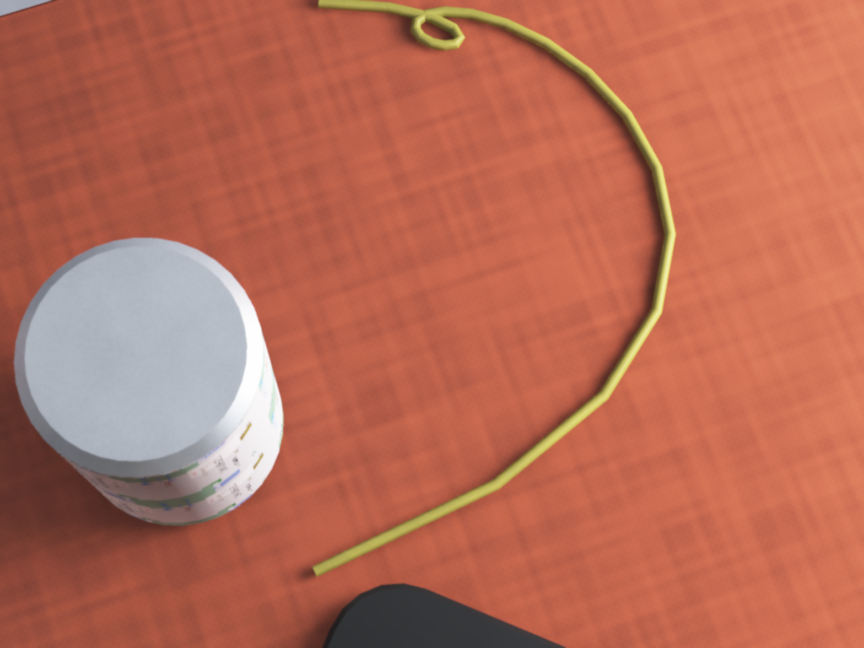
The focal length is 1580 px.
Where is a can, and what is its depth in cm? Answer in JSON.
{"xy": [152, 380], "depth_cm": 46.7}
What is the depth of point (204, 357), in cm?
46.9
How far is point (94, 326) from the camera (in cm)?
47.1
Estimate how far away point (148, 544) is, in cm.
56.4
